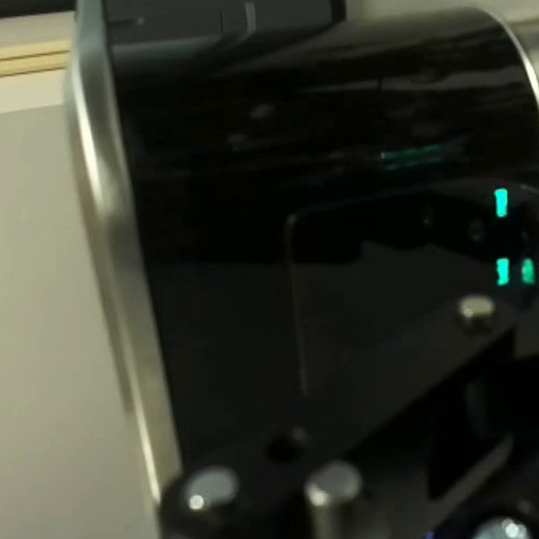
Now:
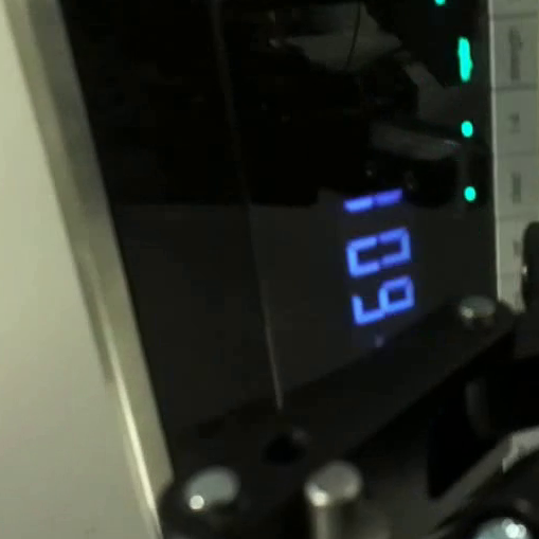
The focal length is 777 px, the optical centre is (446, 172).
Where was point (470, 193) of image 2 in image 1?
hidden
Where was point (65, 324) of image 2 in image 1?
[102, 432]
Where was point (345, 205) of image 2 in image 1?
hidden
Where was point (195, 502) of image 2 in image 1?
on the gripper
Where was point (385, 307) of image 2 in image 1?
hidden
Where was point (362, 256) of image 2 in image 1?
hidden
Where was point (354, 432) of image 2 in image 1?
on the gripper
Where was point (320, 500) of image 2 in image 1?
on the gripper
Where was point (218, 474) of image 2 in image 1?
on the gripper
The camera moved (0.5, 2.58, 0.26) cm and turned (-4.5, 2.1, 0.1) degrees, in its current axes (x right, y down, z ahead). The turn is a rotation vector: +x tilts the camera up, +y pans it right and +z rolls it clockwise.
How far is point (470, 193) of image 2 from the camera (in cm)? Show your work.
Same point in image 1: hidden, so can't triangulate
Estimated depth: about 17.7 cm
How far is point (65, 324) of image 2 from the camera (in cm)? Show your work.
Same point in image 1: (102, 432)
Lens distortion: small
Without the rotation = (102, 432) rotated by (4.5, -2.1, -0.1) degrees = (76, 370)
Disparity in y = 370 - 324 = 46 px
Pixels from centre = 370 - 172 = 198 px
Depth = (focal length * move down - pixels from centre * move ahead) / disparity = (777 * 2.58 - 198 * 0.26) / 46 = (2004.66 - 51.48) / 46 = 1953.18 / 46 = 42.5 cm
